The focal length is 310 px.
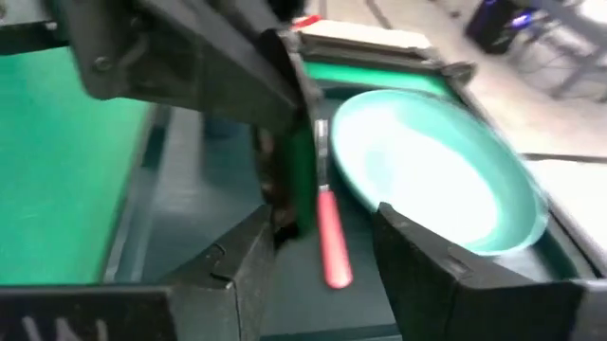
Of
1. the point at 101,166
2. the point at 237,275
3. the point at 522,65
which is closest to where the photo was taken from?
the point at 237,275

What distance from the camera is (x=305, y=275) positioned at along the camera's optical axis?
26.9 centimetres

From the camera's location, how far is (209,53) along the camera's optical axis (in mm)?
92

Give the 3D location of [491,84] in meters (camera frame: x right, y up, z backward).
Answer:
(1.464, 0.655, -2.350)

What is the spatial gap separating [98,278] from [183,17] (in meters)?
0.233

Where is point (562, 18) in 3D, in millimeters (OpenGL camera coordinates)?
(2067, 1198, -2410)

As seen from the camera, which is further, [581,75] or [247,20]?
[581,75]

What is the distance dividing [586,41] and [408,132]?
9.474ft

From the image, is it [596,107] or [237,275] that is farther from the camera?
[596,107]

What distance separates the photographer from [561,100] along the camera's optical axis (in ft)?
7.936

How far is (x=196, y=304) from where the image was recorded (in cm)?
4.4

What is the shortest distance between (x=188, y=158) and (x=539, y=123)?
2573mm

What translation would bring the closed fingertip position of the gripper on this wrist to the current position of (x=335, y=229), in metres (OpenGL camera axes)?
(0.022, -0.040, -0.192)

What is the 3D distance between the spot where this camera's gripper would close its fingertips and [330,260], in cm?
18.0

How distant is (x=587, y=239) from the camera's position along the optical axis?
0.351m

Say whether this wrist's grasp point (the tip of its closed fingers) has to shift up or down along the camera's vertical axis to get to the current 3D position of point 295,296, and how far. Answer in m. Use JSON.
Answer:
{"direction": "down", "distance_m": 0.086}

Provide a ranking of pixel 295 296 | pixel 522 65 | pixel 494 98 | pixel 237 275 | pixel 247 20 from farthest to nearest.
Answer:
pixel 522 65 → pixel 494 98 → pixel 295 296 → pixel 247 20 → pixel 237 275

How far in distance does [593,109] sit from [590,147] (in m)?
0.588

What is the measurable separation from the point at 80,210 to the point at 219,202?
12.1 centimetres

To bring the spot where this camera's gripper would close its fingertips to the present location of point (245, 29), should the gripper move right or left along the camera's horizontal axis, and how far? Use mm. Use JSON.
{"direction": "left", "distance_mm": 28}

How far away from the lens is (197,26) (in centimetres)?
8.8

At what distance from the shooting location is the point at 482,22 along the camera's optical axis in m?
2.696

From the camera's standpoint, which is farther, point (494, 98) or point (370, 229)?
point (494, 98)

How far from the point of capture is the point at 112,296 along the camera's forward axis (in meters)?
0.035

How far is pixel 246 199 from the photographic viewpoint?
31.2 cm

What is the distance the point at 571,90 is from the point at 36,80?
3255mm

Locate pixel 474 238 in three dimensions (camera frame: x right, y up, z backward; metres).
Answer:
(0.184, -0.073, -0.325)
